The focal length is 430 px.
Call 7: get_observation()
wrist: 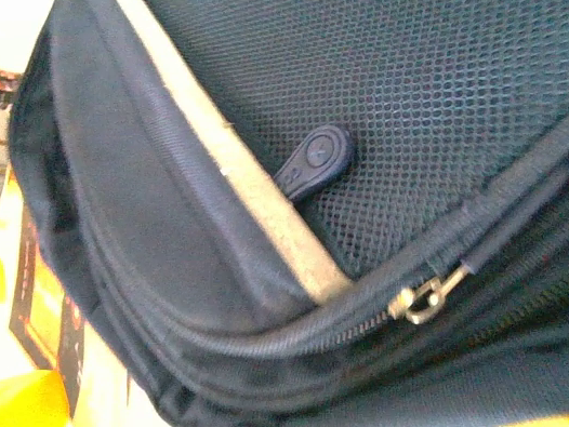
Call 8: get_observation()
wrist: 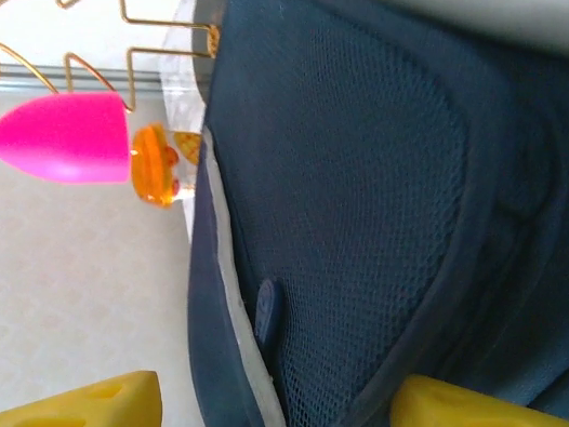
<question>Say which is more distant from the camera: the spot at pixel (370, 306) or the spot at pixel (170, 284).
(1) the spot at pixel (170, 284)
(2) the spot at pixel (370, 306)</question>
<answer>1</answer>
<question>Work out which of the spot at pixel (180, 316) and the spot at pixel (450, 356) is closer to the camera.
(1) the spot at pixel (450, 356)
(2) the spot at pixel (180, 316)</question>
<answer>1</answer>
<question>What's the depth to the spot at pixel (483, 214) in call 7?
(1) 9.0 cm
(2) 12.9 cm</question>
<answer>1</answer>
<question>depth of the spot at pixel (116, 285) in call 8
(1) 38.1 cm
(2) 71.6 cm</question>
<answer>2</answer>
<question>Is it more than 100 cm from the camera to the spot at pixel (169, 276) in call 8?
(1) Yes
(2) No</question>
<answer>2</answer>
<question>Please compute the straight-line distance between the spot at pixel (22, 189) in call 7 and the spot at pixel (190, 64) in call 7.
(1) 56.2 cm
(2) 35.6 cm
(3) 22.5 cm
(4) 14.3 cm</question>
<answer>4</answer>
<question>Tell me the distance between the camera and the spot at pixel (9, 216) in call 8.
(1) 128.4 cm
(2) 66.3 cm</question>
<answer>2</answer>
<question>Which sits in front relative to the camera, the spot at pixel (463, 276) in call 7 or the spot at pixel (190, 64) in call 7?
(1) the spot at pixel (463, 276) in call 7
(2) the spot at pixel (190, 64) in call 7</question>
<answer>1</answer>
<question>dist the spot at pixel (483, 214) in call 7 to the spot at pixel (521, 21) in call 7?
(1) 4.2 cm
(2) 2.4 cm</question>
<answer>1</answer>
